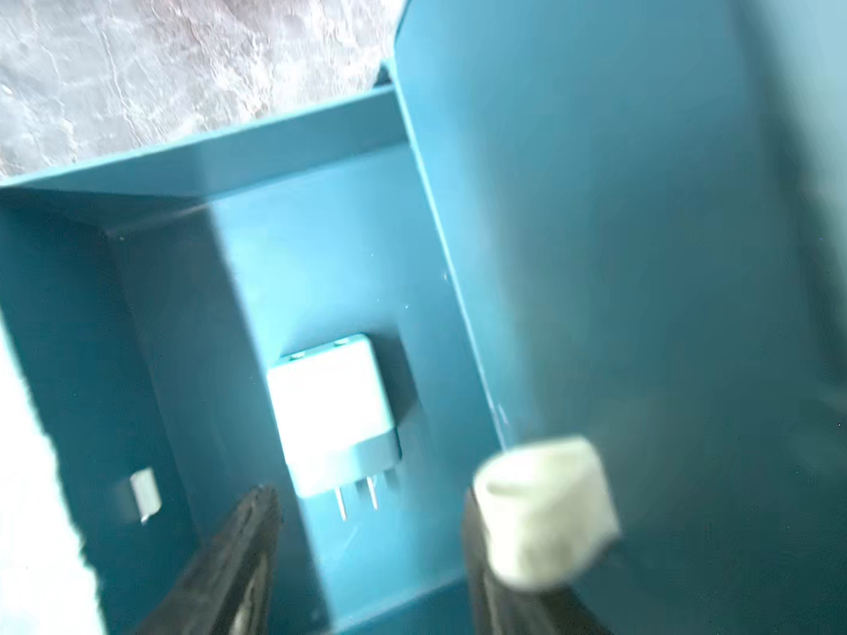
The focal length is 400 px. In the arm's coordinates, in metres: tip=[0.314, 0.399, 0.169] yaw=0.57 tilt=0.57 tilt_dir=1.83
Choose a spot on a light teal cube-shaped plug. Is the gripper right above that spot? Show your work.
Light teal cube-shaped plug: pixel (333, 409)
Spot straight below the gripper: (346, 439)
Error right in the picture: about -0.005 m
Error up in the picture: about 0.010 m
Picture right, in the arm's axes = (cos(yaw), sin(yaw)) = (cos(0.57), sin(0.57)) = (0.842, 0.540)
Picture up, in the arm's axes = (-sin(yaw), cos(yaw)) = (-0.540, 0.842)
Move = error right * picture right + error up * picture up = -0.005 * (0.842, 0.540) + 0.010 * (-0.540, 0.842) = (-0.010, 0.006) m
New position = tip + move = (0.314, 0.399) + (-0.010, 0.006) = (0.304, 0.405) m
Length of the move = sqrt((-0.010)^2 + 0.006^2) = 0.012 m
Lined up (within 0.02 m)? 0.012 < 0.02, so yes
